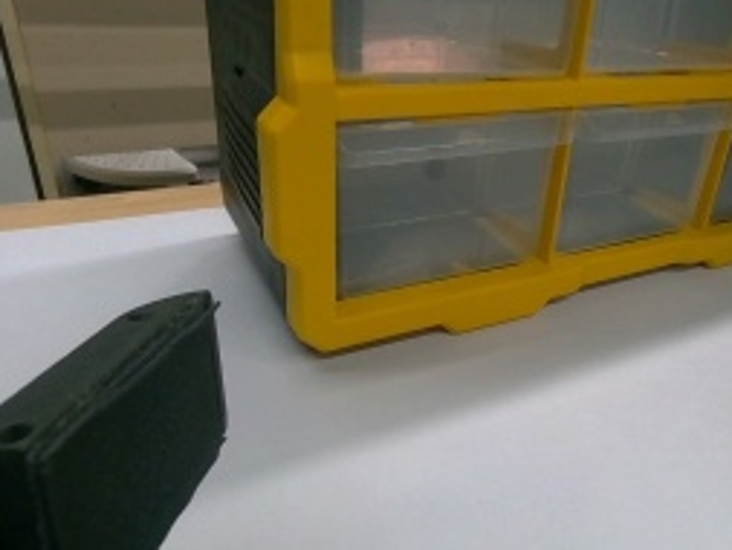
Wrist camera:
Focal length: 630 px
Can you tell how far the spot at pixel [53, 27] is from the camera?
51.6 inches
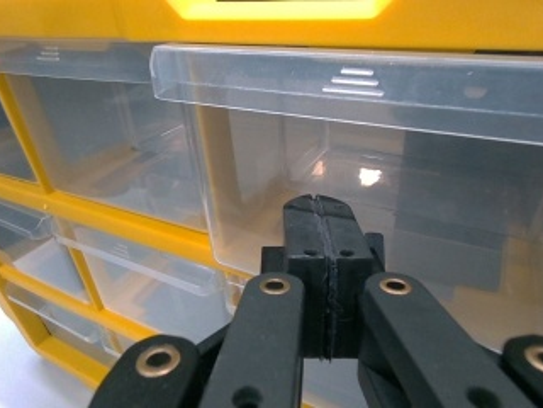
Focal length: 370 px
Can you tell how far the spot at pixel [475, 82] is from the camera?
3.1 inches
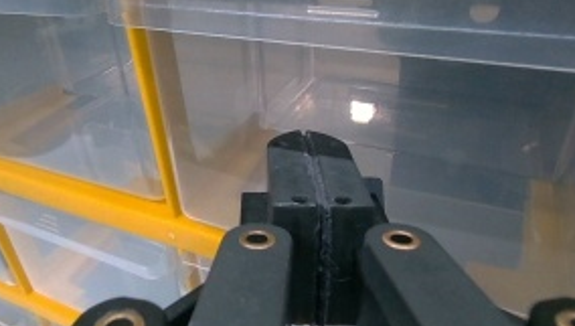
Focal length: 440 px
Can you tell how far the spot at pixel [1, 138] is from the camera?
6.9 inches
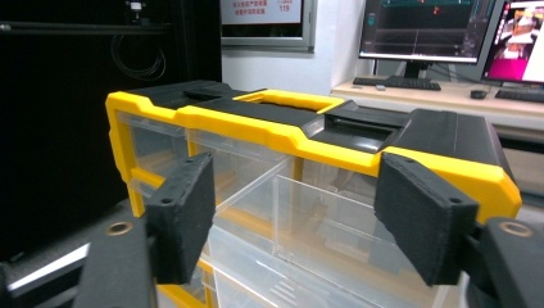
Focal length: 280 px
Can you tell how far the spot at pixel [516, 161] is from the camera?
44.9 inches
